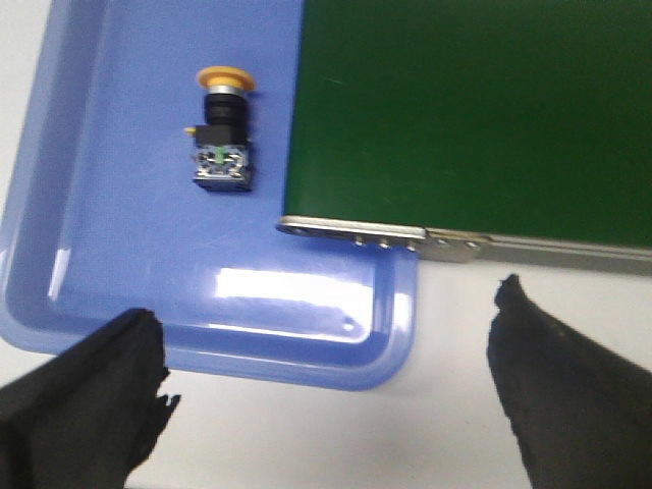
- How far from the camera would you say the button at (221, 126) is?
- Around 31.3 cm.
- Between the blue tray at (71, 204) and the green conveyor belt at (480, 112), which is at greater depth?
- The blue tray.
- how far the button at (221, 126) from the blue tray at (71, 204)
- Around 11.7 cm.
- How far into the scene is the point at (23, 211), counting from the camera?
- Around 30.6 cm.
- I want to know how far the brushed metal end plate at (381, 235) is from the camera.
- Around 25.6 cm.
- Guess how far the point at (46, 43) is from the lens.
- Around 32.9 cm.
